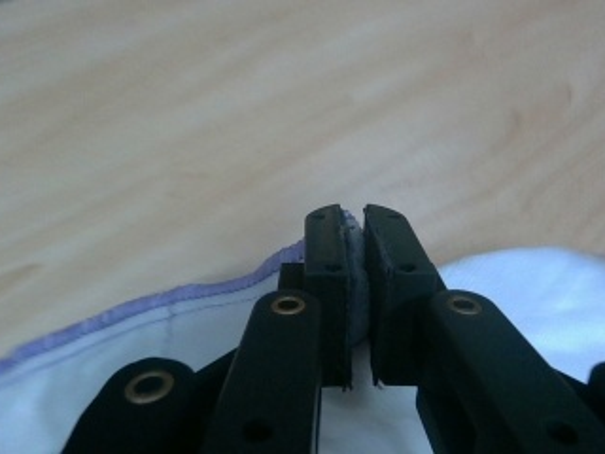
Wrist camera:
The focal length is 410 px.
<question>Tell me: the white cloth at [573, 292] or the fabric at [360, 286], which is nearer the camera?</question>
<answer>The fabric is nearer the lens.</answer>
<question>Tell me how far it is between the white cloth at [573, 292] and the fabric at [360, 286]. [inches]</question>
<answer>They're about 5.3 inches apart.</answer>
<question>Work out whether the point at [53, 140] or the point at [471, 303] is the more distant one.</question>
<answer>Probably the point at [53, 140].</answer>
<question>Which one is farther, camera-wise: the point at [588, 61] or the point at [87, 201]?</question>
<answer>The point at [588, 61] is farther.</answer>
